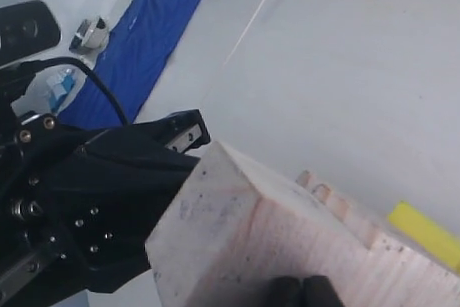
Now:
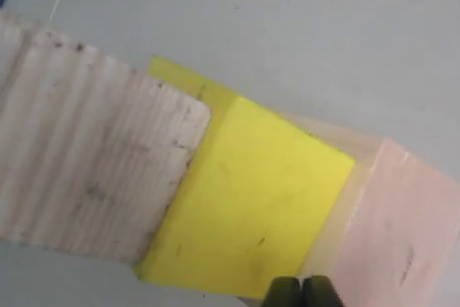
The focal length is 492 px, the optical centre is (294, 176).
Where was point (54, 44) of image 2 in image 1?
[386, 248]
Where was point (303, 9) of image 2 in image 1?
out of view
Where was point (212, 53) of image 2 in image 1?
[387, 135]
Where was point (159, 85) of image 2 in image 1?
[446, 273]
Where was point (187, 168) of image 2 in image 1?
out of view
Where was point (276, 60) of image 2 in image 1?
[457, 160]
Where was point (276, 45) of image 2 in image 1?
[458, 145]
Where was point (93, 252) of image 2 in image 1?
out of view
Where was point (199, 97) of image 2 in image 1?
out of view
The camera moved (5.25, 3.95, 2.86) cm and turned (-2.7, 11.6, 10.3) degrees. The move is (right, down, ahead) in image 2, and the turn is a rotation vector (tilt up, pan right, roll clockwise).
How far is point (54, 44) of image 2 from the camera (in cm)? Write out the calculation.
Same point in image 1: (386, 248)
Lens distortion: small
With the camera's turn undone = (386, 248) rotated by (2.7, -11.6, -10.3) degrees = (295, 215)
Shift in x = 295 - 54 = 241 px
Pixels from centre = 295 - 294 = 1 px
Depth = (focal length * move right - pixels from centre * move ahead) / shift = (492 * 5.25 - 1 * 2.86) / 241 = (2583 - 2.86) / 241 = 2580.14 / 241 = 10.7 cm
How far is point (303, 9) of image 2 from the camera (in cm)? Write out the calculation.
Same point in image 1: out of view, so can't triangulate
Depth by eye ~ 35.2 cm
